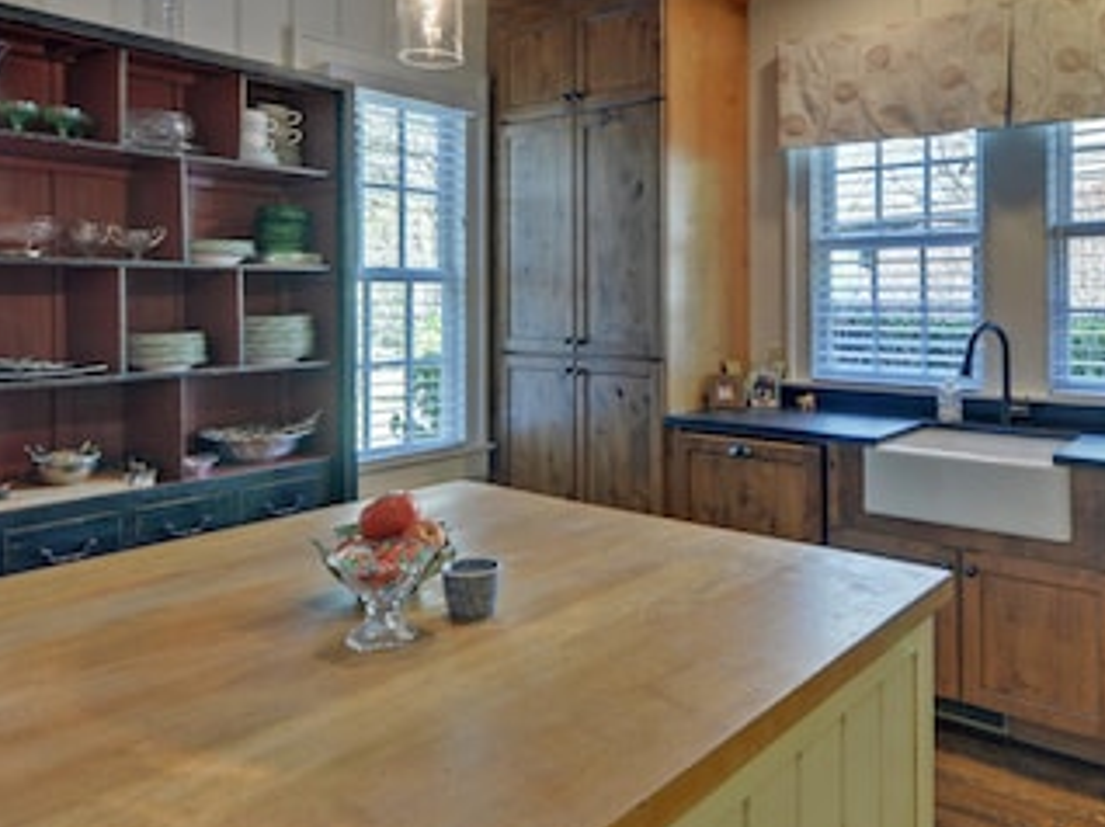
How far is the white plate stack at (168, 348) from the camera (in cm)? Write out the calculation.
Edges: (128, 353), (207, 349)
Physical span ≈ 23.7 cm
Span in pixels = √((207 − 128)² + (353 − 349)²) = 79 px
Focal length ≈ 1000 px
Depth = focal length × physical span ÷ span in pixels = 1000 × 23.7 ÷ 79 = 300.0 cm
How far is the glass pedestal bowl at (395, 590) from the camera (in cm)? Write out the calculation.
Edges: (322, 554), (454, 554)
Physical span ≈ 18.8 cm
Span in pixels = 454 − 322 = 132 px
Depth = focal length × physical span ÷ span in pixels = 1000 × 18.8 ÷ 132 = 142.4 cm
